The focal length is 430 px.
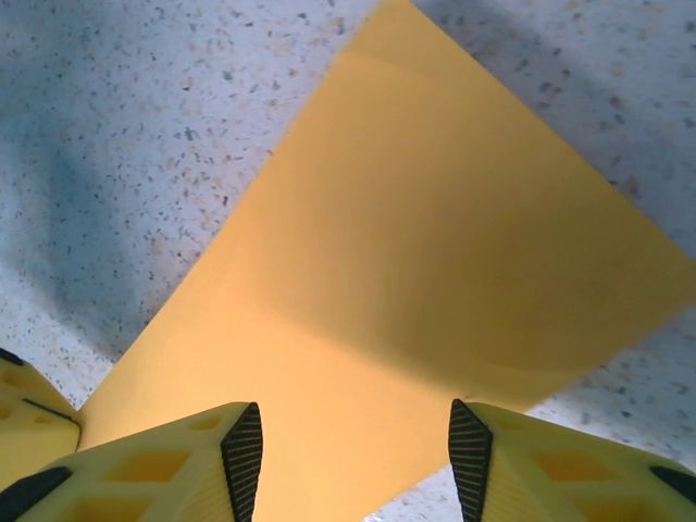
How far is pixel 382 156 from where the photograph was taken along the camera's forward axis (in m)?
0.120

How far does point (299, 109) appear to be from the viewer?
0.435ft

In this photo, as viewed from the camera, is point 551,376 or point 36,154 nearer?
point 551,376

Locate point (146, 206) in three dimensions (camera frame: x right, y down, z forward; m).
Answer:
(-0.083, -0.024, 0.172)

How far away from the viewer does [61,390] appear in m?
0.223

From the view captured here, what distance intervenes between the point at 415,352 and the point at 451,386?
14mm

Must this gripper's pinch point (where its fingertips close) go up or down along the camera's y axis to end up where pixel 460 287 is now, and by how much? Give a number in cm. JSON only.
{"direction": "up", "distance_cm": 2.9}

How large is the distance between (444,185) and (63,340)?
0.682 ft

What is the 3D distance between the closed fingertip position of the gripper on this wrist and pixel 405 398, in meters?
0.038

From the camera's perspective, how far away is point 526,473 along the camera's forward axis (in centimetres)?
6.1

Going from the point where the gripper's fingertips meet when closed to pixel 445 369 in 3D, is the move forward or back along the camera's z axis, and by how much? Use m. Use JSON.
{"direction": "forward", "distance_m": 0.027}

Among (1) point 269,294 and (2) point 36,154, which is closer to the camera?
(1) point 269,294

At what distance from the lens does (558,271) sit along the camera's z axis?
0.339ft

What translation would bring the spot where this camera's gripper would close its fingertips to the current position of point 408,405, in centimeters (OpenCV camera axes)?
(1.6, 0.7, 3.4)

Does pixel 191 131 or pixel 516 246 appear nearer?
pixel 516 246

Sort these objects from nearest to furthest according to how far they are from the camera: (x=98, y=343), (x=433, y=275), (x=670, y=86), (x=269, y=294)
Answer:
(x=670, y=86)
(x=433, y=275)
(x=269, y=294)
(x=98, y=343)

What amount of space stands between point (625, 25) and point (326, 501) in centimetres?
16.1

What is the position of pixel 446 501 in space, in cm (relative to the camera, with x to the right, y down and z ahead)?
(2.9, 7.1, 12.7)

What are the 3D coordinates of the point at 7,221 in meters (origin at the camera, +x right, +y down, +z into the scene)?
(-0.184, -0.024, 0.226)

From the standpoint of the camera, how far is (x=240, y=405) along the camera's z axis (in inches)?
3.40

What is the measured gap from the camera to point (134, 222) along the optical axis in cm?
17.7

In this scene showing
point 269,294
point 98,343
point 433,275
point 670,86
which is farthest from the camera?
point 98,343

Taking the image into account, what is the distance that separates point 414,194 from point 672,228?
60mm

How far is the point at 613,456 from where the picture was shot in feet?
0.213

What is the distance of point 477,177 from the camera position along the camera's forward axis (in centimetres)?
10.9

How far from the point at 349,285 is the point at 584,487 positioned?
83mm
